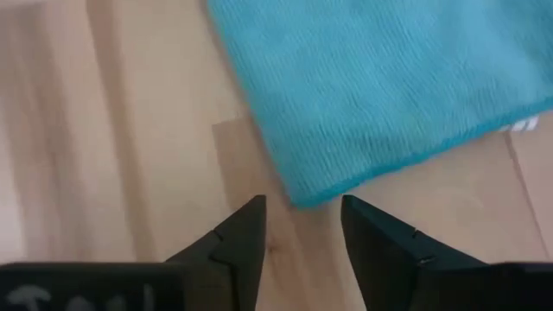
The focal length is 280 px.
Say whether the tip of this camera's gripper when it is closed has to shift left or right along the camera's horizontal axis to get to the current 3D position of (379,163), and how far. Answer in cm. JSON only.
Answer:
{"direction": "right", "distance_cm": 2.9}

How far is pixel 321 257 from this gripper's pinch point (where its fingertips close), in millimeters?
29

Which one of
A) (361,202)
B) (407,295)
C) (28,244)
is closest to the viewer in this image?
(407,295)

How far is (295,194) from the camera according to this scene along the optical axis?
0.112m

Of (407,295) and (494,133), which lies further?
(494,133)

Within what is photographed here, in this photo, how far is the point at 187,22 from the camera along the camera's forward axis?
0.129m

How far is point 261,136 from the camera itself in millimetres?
125

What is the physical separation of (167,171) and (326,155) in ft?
0.226

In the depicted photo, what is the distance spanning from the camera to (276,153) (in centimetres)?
11.6

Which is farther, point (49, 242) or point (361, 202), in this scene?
point (49, 242)

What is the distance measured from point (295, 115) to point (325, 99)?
0.045 feet

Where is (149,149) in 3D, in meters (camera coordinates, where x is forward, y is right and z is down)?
(0.123, -0.057, -0.003)

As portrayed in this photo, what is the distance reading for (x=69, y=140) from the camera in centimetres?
12.2

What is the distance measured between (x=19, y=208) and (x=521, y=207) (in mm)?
221

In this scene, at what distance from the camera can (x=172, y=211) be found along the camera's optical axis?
12.1 cm

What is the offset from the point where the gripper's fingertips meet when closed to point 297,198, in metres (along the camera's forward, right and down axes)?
(0.002, -0.003, -0.002)

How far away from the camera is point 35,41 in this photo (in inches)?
4.94

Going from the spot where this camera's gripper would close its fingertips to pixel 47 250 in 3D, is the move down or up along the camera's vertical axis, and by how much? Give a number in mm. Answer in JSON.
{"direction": "down", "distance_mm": 21}

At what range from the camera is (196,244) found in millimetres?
65

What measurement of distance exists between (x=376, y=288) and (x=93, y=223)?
115 millimetres

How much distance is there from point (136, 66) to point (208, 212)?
7.3 centimetres

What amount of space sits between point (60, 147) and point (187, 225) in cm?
6.6

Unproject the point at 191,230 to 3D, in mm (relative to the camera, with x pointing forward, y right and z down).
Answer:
(120, -37, 32)

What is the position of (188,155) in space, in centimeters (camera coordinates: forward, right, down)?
(12.3, -3.9, 0.0)

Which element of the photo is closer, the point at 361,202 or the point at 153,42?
the point at 361,202

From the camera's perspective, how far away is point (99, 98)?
124 mm

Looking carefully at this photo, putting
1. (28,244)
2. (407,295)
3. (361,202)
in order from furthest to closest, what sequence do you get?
(28,244) > (361,202) > (407,295)
